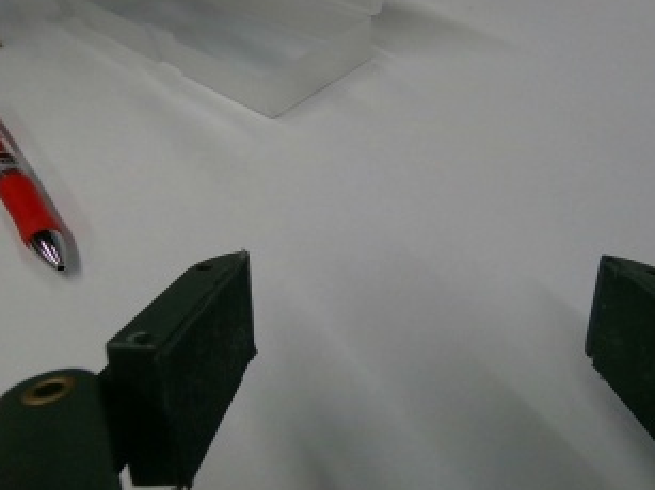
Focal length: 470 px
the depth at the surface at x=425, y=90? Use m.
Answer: About 0.20 m.
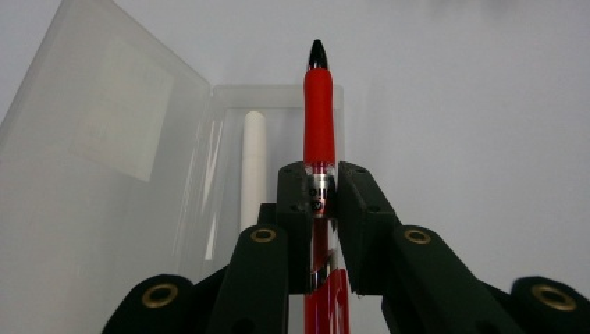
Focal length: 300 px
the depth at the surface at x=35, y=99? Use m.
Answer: About 0.10 m.
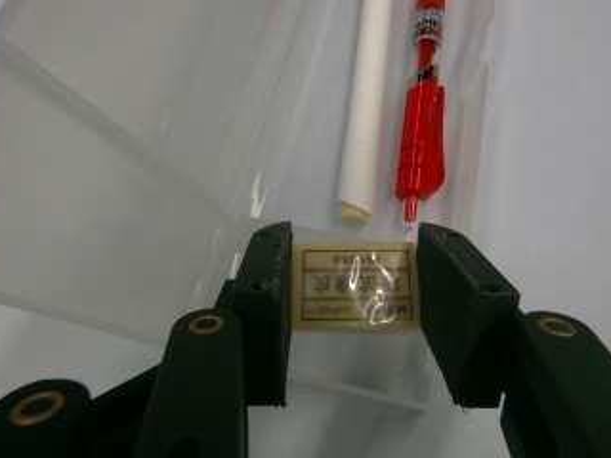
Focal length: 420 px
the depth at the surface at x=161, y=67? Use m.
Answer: About 0.18 m.
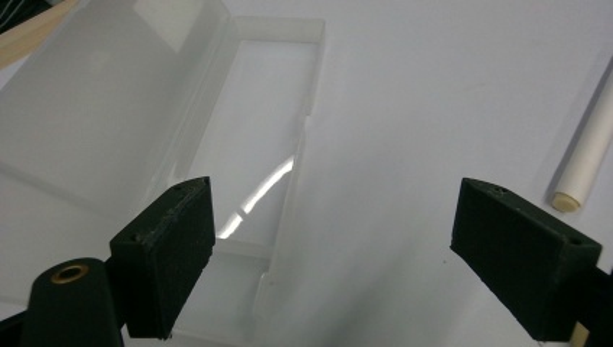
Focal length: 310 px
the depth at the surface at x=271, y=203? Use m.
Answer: About 0.18 m.
